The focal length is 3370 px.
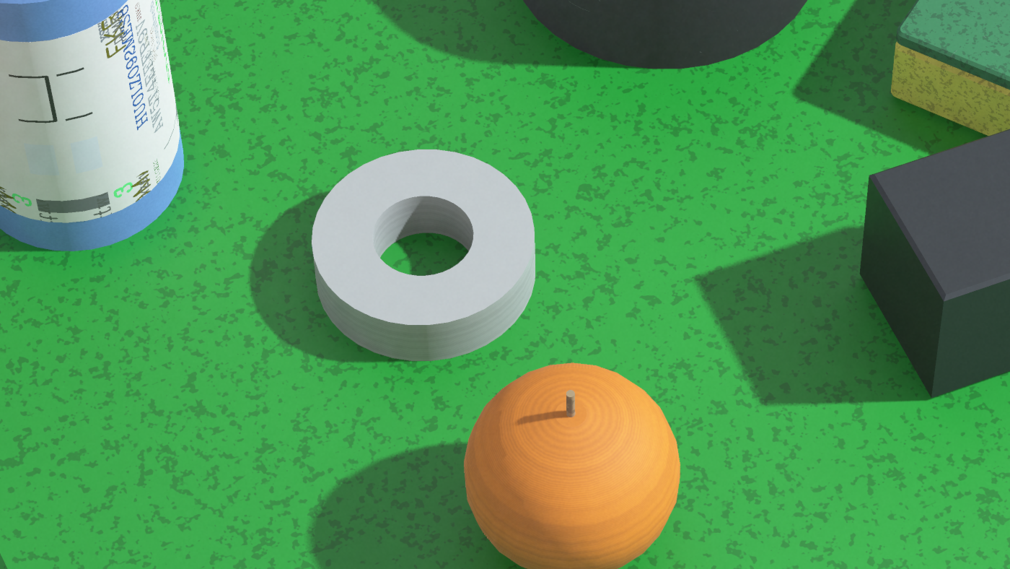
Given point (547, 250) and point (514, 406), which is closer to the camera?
point (514, 406)

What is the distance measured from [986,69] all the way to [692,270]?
115mm

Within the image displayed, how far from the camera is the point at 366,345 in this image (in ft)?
3.484

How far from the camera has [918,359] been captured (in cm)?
104.5

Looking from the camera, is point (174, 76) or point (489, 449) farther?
point (174, 76)

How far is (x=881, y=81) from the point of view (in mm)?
1124

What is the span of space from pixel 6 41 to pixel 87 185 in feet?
0.236

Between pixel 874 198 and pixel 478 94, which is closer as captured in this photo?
pixel 874 198

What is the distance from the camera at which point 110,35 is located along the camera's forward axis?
102.0cm

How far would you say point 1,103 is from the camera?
103.5cm

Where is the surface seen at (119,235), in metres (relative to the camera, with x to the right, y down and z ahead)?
(-0.125, -0.016, 1.089)

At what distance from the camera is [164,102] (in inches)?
42.11

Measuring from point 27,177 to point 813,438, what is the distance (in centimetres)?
25.9

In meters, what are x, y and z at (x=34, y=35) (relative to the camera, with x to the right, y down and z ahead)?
(-0.140, -0.074, 1.006)

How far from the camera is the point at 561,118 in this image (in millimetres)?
1118

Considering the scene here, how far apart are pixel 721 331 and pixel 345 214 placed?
125mm

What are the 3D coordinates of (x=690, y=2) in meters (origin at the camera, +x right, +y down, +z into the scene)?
(0.061, -0.092, 1.104)

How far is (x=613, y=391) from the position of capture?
983mm

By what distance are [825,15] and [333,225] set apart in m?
0.193

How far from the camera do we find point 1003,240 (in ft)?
3.335
